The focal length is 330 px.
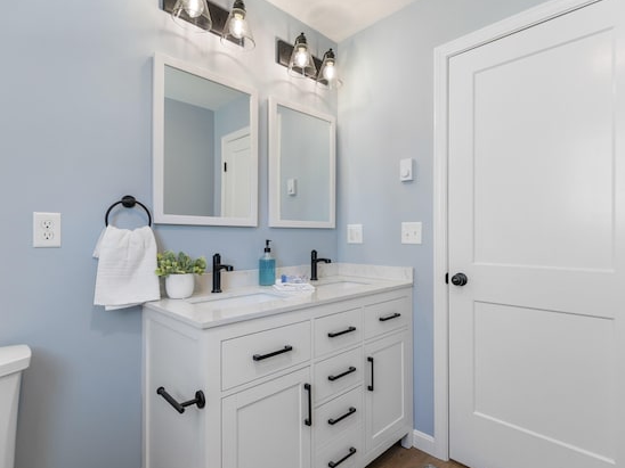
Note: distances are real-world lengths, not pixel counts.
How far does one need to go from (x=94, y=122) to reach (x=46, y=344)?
0.82 meters

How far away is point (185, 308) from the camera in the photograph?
3.97 feet

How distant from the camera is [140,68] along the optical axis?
1.40 m

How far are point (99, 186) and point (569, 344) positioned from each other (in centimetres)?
199

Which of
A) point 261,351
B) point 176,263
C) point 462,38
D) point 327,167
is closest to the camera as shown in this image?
point 261,351

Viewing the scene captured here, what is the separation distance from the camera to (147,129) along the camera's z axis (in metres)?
1.41

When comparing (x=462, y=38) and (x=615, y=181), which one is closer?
(x=615, y=181)

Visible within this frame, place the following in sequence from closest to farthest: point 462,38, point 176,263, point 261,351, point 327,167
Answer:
point 261,351 → point 176,263 → point 462,38 → point 327,167

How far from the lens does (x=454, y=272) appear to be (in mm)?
1679

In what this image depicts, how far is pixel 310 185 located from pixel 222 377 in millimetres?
1316

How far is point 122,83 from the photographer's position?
1.35m

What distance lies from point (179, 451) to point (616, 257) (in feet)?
5.71

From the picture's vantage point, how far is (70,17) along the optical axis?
1243 millimetres

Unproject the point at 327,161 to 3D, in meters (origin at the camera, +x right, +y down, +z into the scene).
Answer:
(0.10, -0.48, 2.18)

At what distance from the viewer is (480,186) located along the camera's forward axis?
159cm

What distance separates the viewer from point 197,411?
40.5 inches

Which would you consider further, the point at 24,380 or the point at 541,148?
the point at 541,148

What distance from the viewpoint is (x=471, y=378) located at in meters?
1.61

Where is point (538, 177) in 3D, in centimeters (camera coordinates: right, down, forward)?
(99, -25, 143)

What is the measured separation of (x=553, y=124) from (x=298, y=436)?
163cm

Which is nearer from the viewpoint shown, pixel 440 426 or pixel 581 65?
pixel 581 65

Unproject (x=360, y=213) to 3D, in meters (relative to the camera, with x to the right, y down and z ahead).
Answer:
(0.31, -0.13, 2.10)

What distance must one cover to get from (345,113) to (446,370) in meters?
1.66
